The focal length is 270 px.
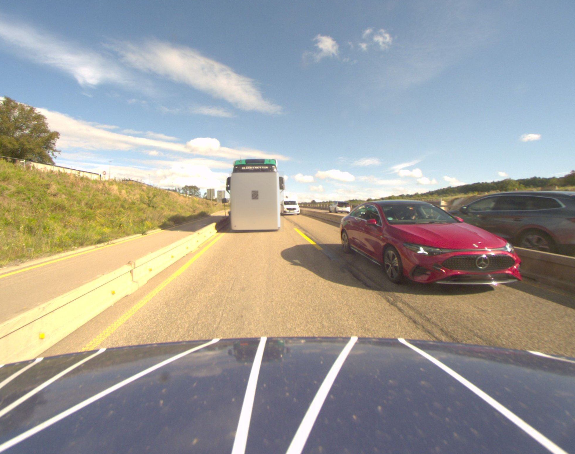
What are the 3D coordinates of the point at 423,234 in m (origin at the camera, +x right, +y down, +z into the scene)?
(2.68, 0.13, 5.67)

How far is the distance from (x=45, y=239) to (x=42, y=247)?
258 cm

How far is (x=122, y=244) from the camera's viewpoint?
10.7 meters

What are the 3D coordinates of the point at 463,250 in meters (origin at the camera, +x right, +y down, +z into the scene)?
(3.31, 0.43, 5.49)

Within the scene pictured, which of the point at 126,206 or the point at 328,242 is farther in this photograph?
the point at 126,206

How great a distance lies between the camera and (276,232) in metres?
14.0

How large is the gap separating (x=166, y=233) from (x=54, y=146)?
4369 cm

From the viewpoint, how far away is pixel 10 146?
32.9 m

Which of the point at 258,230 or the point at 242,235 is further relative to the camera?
the point at 258,230

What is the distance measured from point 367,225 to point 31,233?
40.6 ft

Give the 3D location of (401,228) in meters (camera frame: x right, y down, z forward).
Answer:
(2.46, 0.01, 6.15)

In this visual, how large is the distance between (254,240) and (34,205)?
1172 cm

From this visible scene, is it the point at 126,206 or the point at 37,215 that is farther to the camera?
the point at 126,206

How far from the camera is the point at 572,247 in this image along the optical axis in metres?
5.53

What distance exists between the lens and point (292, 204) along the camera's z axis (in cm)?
2984

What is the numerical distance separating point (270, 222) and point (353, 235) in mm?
6519

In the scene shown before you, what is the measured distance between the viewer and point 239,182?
575 inches

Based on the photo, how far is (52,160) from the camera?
37.8 meters

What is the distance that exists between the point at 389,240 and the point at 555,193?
80.3m

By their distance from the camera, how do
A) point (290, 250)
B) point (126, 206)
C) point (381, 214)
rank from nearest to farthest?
point (381, 214) < point (290, 250) < point (126, 206)

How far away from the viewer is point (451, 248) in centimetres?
524

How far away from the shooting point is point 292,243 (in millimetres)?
10294

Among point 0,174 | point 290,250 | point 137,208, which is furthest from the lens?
point 137,208
